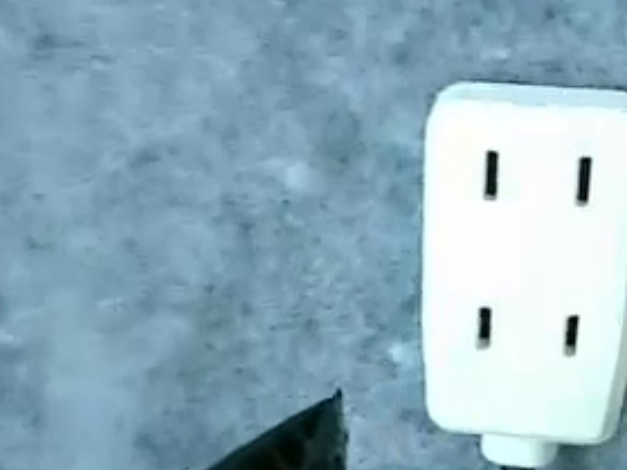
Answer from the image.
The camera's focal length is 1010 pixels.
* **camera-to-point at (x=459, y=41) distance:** 143 millimetres
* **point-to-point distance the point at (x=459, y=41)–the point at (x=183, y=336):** 66 millimetres
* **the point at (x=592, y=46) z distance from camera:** 139 millimetres
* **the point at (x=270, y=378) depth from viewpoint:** 169 millimetres
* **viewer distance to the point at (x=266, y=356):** 167 millimetres
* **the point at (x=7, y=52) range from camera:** 159 millimetres
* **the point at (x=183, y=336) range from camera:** 169 millimetres
